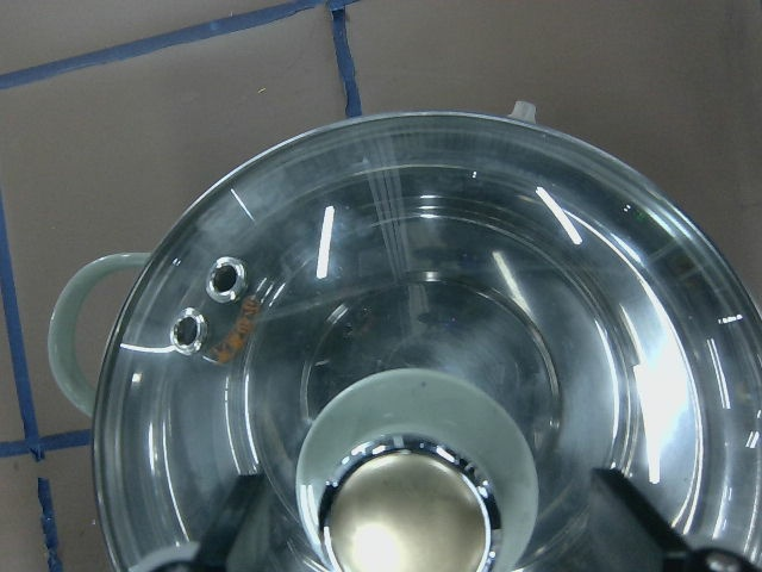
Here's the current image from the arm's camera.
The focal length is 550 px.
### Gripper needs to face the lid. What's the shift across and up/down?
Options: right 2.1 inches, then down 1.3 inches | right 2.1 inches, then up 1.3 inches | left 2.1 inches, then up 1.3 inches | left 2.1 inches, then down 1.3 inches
right 2.1 inches, then up 1.3 inches

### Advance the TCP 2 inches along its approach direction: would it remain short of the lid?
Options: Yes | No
Yes

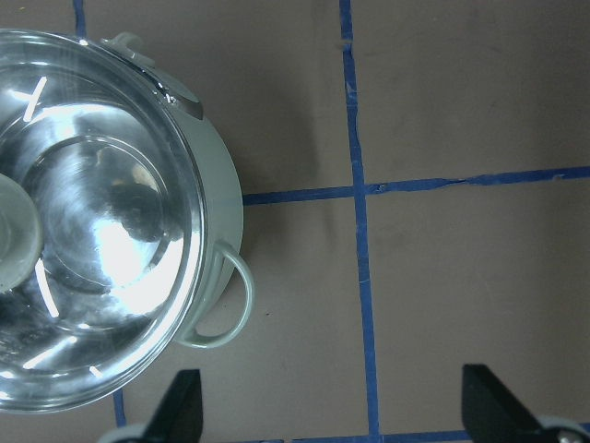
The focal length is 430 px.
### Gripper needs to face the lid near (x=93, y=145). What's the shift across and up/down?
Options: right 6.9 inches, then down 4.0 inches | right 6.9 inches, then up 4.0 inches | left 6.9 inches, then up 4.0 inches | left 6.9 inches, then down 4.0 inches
left 6.9 inches, then up 4.0 inches

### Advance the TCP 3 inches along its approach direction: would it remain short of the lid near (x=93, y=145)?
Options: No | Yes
Yes

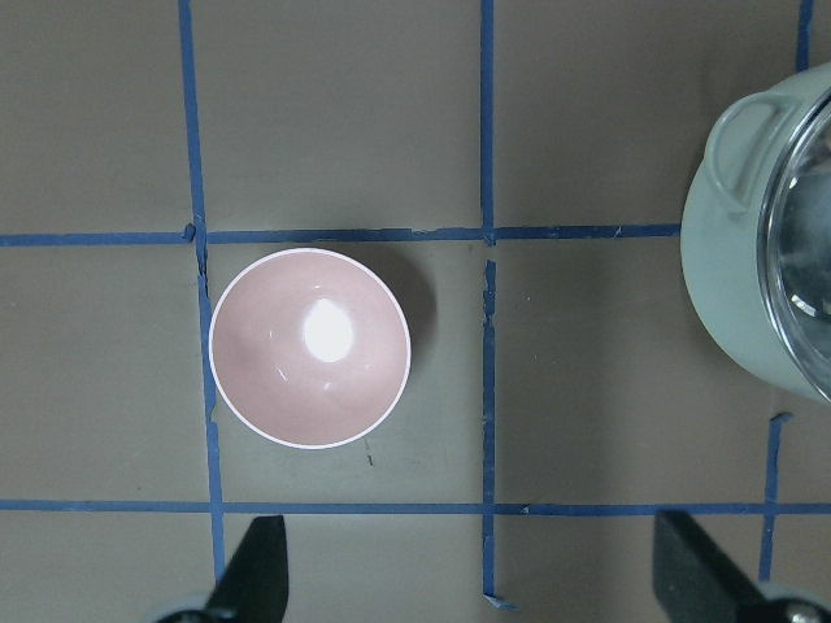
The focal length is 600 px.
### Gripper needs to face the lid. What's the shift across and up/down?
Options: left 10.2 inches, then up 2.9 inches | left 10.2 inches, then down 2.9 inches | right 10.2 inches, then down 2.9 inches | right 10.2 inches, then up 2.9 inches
right 10.2 inches, then up 2.9 inches

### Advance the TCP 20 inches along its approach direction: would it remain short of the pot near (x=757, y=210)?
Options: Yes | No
No

